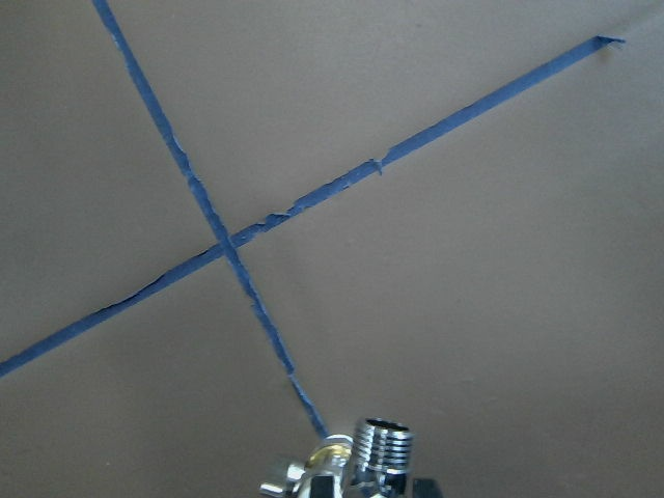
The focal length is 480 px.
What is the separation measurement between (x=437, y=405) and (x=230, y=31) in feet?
1.04

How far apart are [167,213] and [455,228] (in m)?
0.21

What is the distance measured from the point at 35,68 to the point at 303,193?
0.786ft

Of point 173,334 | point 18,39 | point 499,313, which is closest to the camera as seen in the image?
point 499,313

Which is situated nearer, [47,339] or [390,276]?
[390,276]

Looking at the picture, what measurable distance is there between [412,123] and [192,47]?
0.18 meters

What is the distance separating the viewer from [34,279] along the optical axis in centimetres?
37.1

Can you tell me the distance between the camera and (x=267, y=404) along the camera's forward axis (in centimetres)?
34.9

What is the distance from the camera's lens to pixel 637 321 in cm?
32.7

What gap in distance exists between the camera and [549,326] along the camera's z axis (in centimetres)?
33.3

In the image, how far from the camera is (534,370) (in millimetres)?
332

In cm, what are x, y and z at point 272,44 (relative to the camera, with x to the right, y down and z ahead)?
(-4.6, -15.4, 36.4)

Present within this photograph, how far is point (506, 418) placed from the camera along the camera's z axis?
13.07 inches

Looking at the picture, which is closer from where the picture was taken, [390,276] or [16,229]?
[390,276]

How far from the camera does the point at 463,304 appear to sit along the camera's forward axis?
339 mm

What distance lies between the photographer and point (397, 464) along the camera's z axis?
151 millimetres

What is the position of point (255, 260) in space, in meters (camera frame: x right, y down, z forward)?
(-0.058, 0.010, 0.355)

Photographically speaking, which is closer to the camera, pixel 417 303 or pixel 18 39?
pixel 417 303

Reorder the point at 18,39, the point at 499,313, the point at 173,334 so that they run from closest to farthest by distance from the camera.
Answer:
the point at 499,313, the point at 173,334, the point at 18,39

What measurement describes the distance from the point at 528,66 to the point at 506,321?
18.2 centimetres

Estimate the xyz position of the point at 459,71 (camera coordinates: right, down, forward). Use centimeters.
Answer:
(9.1, -12.8, 34.9)

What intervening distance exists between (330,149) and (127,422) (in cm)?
25.4

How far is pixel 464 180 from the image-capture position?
0.34 m
